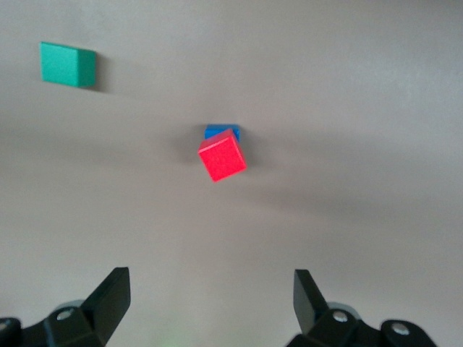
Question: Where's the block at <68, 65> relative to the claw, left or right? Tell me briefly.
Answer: Left, that's it.

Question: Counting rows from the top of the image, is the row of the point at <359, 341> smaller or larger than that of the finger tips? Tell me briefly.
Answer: The row number is larger for the point at <359, 341>.

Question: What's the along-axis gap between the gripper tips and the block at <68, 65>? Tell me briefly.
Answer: Roughly 227 millimetres.

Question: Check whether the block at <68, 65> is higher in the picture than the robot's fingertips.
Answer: Yes.

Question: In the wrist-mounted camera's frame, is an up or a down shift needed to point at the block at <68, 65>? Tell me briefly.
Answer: Up, in the image.

